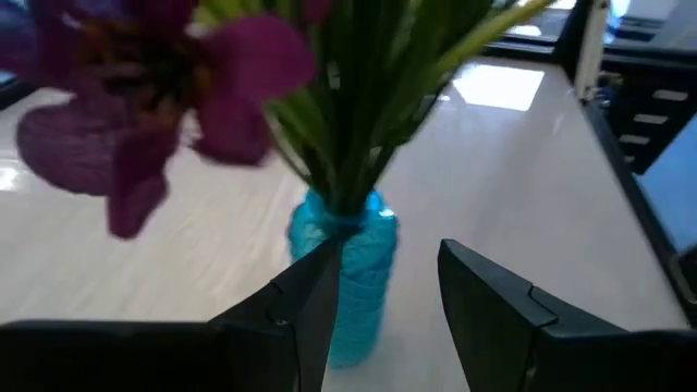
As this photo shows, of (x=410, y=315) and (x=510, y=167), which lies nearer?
(x=410, y=315)

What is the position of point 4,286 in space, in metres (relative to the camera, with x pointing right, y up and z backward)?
(-0.265, -0.066, -0.267)

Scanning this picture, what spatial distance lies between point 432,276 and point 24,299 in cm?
31.2

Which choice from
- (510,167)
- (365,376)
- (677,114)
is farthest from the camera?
(677,114)

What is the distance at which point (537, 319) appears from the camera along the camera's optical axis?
0.204 ft

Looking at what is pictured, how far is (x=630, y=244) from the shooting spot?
1.052 feet

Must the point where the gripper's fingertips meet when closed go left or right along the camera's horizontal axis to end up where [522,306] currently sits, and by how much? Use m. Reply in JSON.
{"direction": "right", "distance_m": 0.023}

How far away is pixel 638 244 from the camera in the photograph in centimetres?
32.1

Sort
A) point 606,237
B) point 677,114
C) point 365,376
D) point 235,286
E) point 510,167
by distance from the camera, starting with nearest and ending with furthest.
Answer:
point 365,376 → point 235,286 → point 606,237 → point 510,167 → point 677,114

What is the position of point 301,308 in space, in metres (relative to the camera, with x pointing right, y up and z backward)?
(-0.009, -0.020, -0.065)

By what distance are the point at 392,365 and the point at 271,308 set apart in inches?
7.91

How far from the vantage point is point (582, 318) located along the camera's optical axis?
0.06 metres

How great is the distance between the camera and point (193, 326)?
37 millimetres

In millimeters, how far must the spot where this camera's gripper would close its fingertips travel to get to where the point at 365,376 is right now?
157

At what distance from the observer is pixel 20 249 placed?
292 millimetres

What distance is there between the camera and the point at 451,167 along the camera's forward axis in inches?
15.37

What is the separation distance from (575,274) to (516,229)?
0.198 feet

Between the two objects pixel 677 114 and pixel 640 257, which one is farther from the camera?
pixel 677 114

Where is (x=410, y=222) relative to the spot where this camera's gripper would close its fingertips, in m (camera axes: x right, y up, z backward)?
(0.045, -0.002, -0.222)

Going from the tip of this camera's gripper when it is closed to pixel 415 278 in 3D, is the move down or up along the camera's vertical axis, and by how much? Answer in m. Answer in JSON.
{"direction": "down", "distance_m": 0.045}

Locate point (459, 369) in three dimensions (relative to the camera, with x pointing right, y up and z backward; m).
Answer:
(0.073, -0.115, -0.238)

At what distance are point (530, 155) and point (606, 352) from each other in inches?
16.38

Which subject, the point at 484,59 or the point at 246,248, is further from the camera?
the point at 484,59

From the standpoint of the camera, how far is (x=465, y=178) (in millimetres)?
379

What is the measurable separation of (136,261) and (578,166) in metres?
0.46

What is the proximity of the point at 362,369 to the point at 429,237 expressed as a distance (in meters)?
0.13

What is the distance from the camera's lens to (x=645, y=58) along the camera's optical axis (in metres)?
0.57
